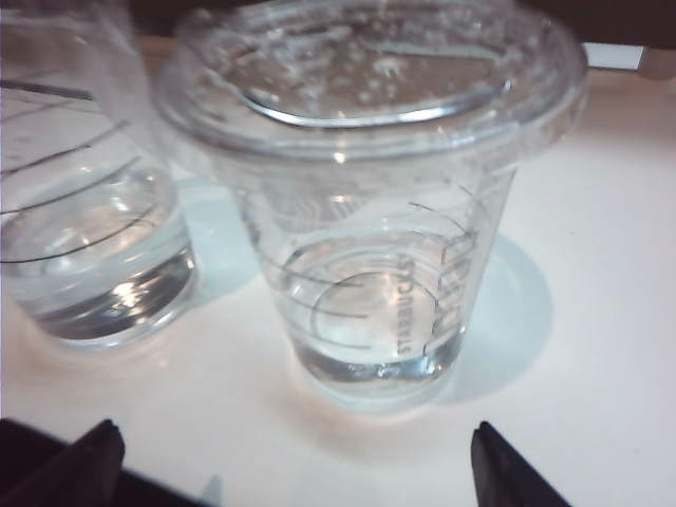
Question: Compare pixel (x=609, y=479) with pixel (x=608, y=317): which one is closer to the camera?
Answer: pixel (x=609, y=479)

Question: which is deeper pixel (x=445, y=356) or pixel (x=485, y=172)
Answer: pixel (x=485, y=172)

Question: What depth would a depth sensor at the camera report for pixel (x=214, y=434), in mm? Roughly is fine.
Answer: approx. 154 millimeters

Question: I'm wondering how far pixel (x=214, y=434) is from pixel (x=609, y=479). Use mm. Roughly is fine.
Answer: approx. 117 millimeters

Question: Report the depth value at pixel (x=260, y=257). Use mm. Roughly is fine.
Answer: approx. 216 millimeters

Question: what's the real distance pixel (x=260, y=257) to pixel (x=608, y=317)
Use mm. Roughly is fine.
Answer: approx. 142 millimeters

